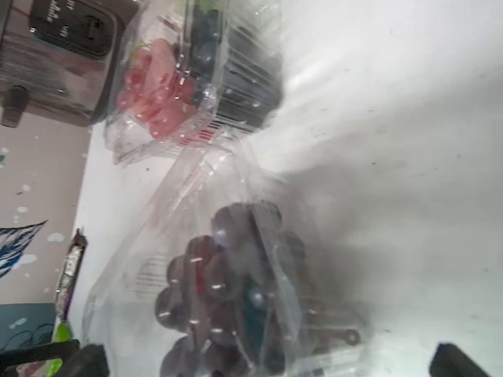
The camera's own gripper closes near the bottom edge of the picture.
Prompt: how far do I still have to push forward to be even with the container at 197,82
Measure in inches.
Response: ~6.4 in

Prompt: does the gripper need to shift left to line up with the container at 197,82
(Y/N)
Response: Y

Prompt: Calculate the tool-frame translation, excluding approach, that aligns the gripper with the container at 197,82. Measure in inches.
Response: 1.9 in to the left; 1.2 in up

